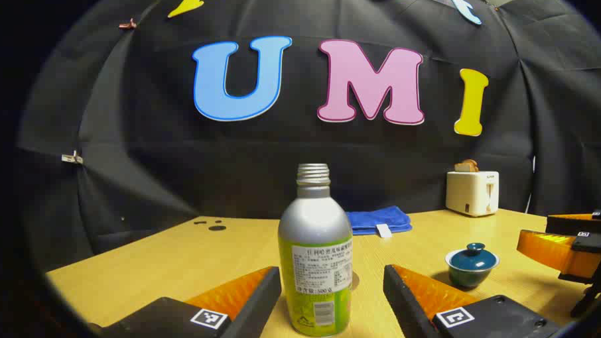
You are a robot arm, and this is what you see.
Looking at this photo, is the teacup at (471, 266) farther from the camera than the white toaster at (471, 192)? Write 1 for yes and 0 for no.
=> 0
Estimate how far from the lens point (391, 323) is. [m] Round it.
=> 0.15 m
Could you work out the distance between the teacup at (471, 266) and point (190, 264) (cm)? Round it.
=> 44 cm
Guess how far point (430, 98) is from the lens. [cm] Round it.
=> 57 cm
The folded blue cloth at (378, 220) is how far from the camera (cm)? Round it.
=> 54 cm
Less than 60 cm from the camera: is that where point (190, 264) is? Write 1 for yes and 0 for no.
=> 1
